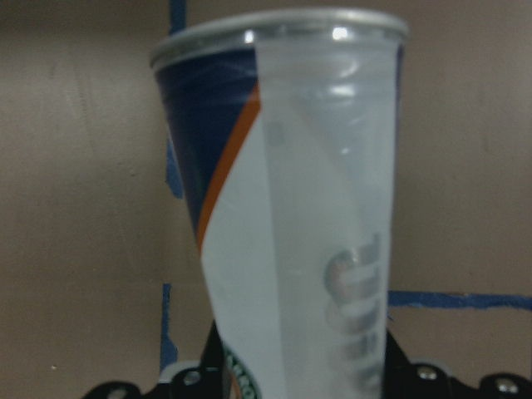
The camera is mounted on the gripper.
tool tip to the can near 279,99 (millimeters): 98
